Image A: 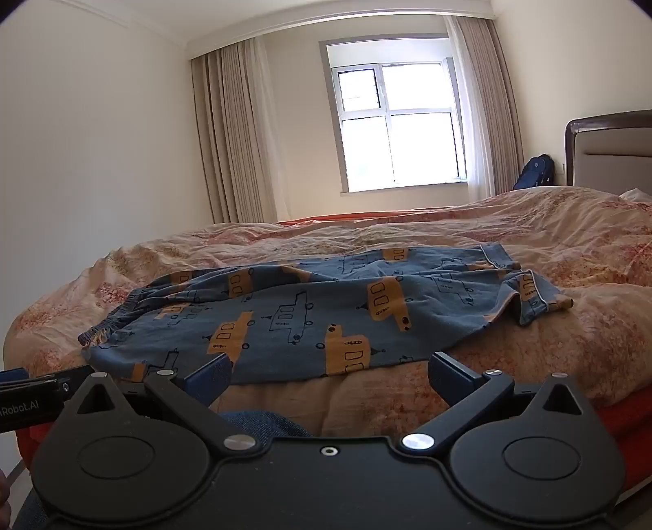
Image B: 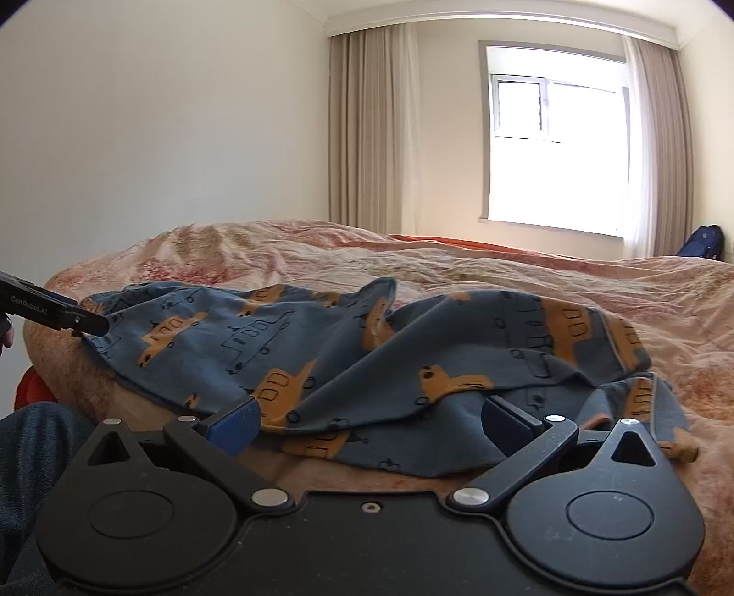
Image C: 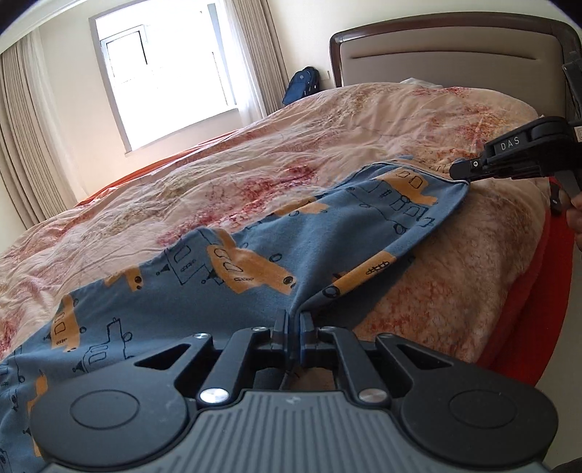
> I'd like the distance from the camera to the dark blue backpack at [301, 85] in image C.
218.8 centimeters
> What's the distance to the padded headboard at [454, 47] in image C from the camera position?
90.2 centimeters
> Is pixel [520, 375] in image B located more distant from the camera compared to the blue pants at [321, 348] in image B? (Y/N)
N
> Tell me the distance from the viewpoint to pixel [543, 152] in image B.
283.2 centimeters
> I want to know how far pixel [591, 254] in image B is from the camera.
241.1 centimeters
